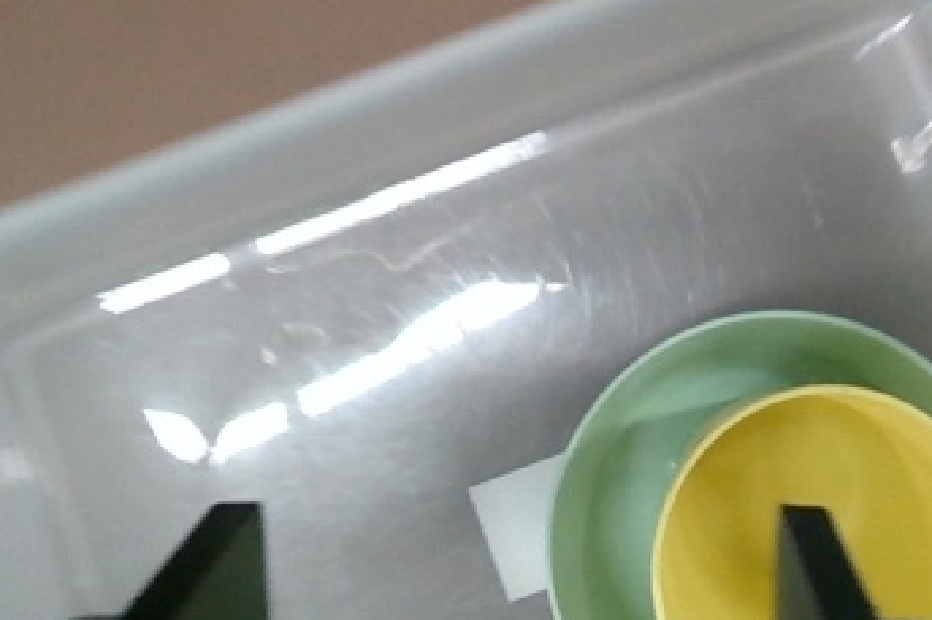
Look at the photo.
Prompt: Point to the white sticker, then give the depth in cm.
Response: column 518, row 526, 31.3 centimetres

